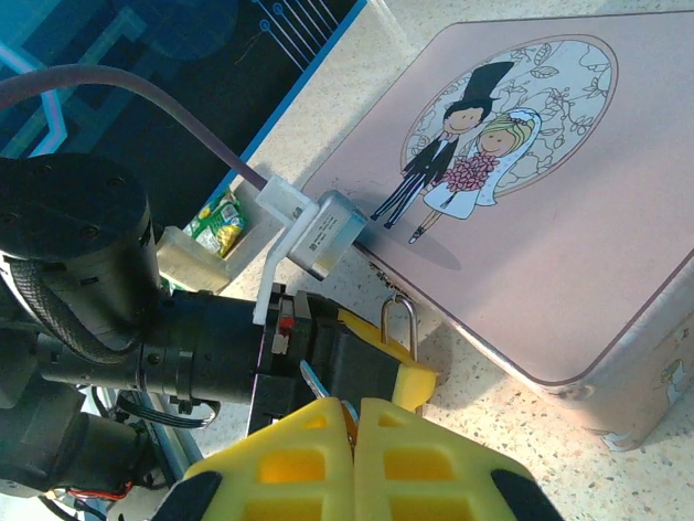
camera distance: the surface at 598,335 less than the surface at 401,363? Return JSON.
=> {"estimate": true}
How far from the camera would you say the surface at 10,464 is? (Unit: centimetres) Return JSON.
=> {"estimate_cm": 31.1}
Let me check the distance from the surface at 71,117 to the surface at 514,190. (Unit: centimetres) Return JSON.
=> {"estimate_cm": 62.0}
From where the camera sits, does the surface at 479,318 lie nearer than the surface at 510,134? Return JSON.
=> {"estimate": true}
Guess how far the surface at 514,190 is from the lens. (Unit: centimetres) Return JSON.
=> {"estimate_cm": 19.9}
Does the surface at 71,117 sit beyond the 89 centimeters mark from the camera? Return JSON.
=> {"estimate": false}
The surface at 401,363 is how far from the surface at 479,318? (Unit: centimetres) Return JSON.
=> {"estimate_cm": 5.9}
